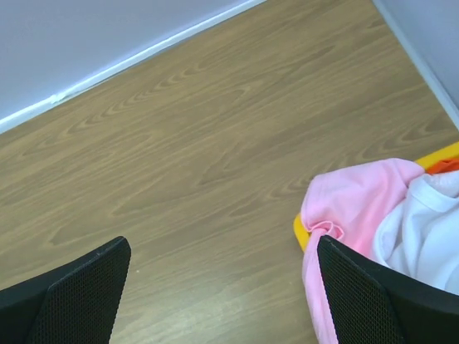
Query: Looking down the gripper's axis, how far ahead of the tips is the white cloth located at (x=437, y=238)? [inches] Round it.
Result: About 2 in, forward only.
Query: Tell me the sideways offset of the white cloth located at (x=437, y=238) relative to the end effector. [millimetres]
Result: Roughly 167 mm to the right for the white cloth located at (x=437, y=238).
